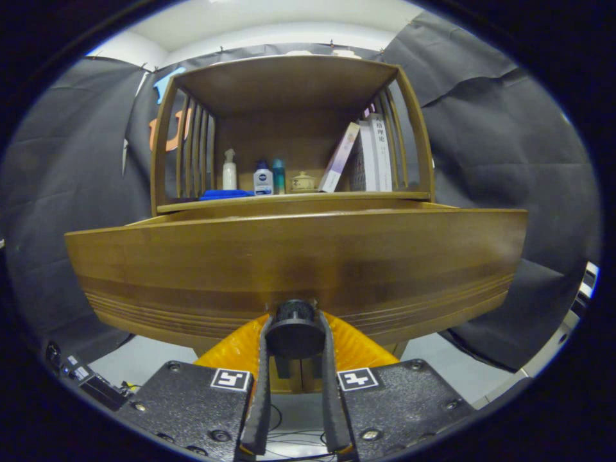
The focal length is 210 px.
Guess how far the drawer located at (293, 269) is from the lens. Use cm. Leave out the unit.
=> 14.0
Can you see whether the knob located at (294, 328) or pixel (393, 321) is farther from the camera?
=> pixel (393, 321)
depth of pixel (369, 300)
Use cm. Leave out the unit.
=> 14.9
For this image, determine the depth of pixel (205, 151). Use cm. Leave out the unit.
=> 53.5
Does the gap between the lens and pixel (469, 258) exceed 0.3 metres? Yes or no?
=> No.
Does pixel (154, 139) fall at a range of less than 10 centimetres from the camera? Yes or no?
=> No.
